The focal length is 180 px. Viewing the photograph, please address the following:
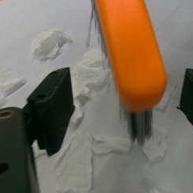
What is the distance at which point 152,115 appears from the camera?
0.189 metres

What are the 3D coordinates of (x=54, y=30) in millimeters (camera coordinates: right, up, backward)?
(-63, 100, -274)

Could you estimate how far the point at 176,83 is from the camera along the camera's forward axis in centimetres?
21.3

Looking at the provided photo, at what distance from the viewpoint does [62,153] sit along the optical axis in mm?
174

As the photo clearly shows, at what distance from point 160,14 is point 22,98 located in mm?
275

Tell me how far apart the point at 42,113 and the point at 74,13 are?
293 millimetres

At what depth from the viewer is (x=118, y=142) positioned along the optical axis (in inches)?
6.85

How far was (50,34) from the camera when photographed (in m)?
0.264

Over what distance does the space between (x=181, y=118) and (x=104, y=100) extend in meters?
0.090

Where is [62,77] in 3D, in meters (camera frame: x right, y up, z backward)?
(-0.019, 0.011, -0.100)

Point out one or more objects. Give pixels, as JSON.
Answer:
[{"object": "brush", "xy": [133, 59]}]

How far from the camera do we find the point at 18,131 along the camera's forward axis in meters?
0.071

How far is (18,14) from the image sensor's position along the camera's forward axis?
33.2 cm

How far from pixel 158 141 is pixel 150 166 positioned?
2.7 cm

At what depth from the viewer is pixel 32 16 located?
1.074 ft

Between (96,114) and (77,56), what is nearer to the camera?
(96,114)

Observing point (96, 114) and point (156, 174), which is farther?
point (96, 114)

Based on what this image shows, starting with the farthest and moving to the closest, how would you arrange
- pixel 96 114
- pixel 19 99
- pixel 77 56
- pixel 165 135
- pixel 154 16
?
pixel 154 16 → pixel 77 56 → pixel 19 99 → pixel 96 114 → pixel 165 135
